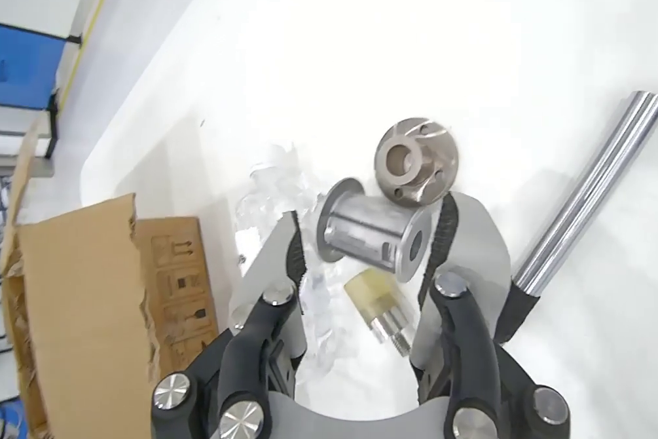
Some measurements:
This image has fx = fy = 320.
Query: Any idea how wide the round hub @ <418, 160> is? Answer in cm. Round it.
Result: It's about 5 cm across.
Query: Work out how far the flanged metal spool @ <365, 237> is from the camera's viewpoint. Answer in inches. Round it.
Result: Around 7 in.
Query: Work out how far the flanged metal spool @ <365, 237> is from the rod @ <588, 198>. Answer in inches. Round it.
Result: My estimate is 4 in.
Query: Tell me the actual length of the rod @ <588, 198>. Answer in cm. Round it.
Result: Best guess, 11 cm.
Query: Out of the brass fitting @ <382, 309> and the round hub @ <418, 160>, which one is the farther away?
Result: The brass fitting is further away.
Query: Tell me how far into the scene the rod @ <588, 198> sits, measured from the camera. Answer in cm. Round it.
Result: It's about 15 cm away.
